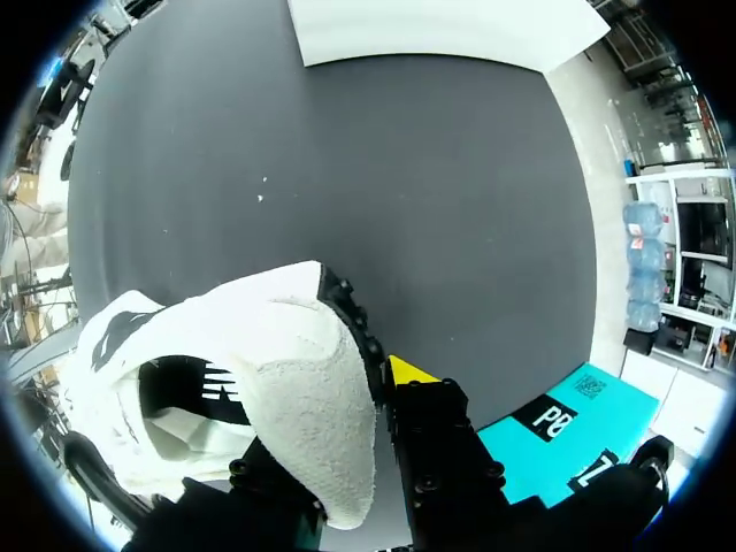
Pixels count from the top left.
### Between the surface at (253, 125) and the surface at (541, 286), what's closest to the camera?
the surface at (253, 125)

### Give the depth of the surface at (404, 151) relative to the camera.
0.175 m

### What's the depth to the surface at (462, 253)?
0.190 m

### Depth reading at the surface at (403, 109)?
0.171 m

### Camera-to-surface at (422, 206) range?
0.182 m

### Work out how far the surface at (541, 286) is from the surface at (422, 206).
0.152 m

